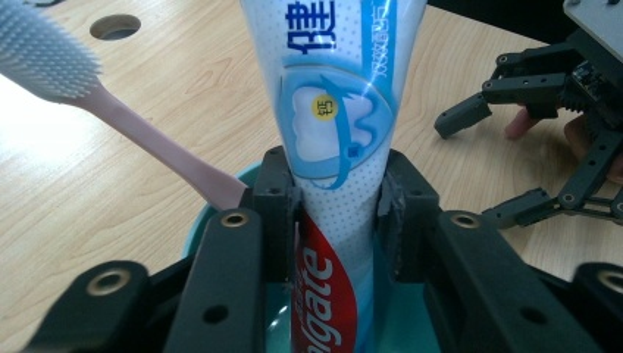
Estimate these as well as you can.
Input: What is the distance between the camera and pixel 121,22? A rough figure will do.
Output: 342 mm
Input: Need depth of pixel 276,227 from the camera. A rough figure will do.
Output: 79 mm
Input: Which one's further back, pixel 482,236 or pixel 575,165?
Output: pixel 575,165
Input: Check if pixel 47,215 is closer to camera than pixel 319,71.
Output: nope
Input: Tell me the distance between the camera and pixel 394,228. A rough figure will do.
Output: 81 mm
Input: Tell me how far it is between pixel 394,228 and pixel 47,215. A rough figure will do.
Output: 231 mm
